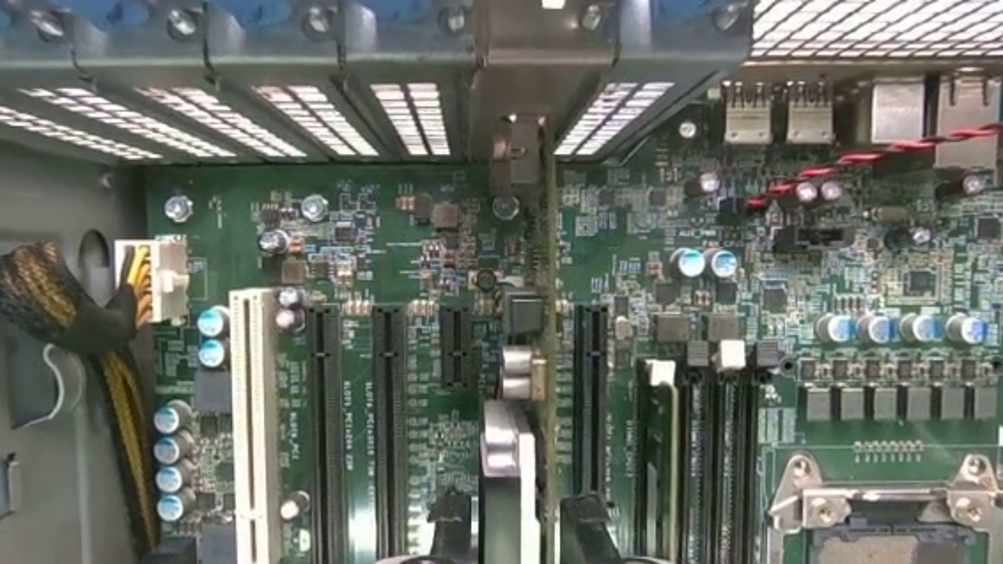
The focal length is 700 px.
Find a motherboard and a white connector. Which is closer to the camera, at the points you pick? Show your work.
Motherboard: at (787, 392), depth ≈ 21.9 cm
White connector: at (165, 252), depth ≈ 19.9 cm
Compare the depths: 19.9 < 21.9
Closer: white connector
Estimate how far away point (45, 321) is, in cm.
14.9
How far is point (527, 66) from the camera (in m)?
0.11
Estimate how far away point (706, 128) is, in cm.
21.1
